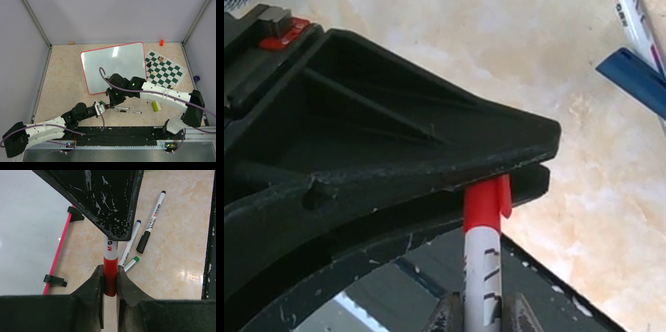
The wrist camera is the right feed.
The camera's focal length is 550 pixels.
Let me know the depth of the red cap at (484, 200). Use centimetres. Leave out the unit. 16.2
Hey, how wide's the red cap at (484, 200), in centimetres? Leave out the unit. 1.4
